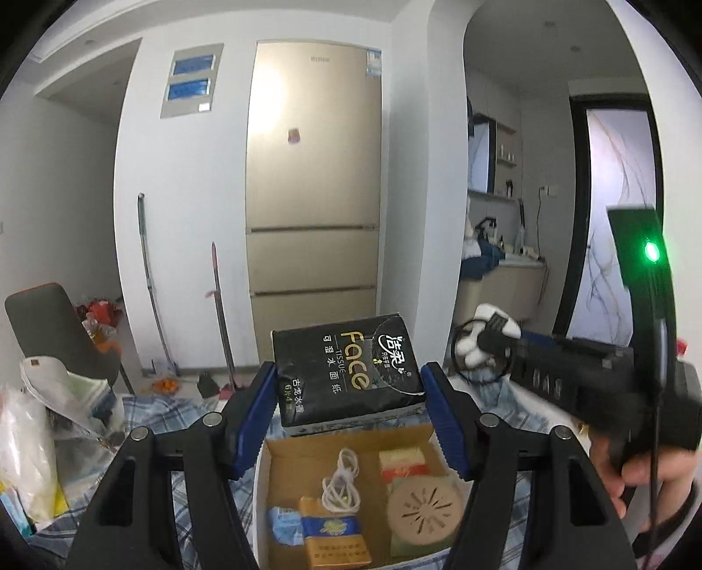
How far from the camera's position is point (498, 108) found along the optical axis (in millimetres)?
1500

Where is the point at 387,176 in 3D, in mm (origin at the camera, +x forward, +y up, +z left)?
(1523, 732, -221)

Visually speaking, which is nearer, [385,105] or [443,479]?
[443,479]

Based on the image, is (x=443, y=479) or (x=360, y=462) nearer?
(x=443, y=479)

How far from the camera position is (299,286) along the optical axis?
1.053 m

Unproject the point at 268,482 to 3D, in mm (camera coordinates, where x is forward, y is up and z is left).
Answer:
(264, -232, 102)

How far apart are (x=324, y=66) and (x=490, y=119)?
1406 millimetres

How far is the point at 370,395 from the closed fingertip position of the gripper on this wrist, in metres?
0.026

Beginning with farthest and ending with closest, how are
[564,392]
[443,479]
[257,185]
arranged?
[257,185] > [443,479] > [564,392]

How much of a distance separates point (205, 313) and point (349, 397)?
5.297 ft

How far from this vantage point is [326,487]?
0.763 feet

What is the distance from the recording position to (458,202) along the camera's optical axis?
1205mm

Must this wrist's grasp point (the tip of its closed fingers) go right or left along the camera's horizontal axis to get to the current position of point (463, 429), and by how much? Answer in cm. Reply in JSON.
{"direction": "right", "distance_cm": 3.5}

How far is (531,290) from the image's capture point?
1.506 m

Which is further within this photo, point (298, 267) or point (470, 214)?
point (470, 214)

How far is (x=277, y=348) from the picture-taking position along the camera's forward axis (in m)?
0.119

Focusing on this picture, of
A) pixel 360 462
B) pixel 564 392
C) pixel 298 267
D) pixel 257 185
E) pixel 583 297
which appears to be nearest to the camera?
pixel 564 392

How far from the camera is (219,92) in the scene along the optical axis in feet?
3.491

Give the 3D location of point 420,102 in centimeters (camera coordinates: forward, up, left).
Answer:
(106.3, 96.7, -35.0)

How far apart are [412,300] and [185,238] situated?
51.24 inches

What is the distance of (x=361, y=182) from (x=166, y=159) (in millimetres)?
1141

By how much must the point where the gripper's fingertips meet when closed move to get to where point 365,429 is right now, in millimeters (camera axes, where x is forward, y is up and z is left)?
(231, -160, -21)

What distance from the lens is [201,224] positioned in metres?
1.302

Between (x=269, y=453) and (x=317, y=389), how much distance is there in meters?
0.268

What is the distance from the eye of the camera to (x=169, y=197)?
3.915 ft

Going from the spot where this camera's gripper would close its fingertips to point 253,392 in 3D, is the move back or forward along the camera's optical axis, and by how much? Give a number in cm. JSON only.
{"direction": "back", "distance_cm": 4.0}

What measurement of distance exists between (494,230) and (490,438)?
6.372 feet
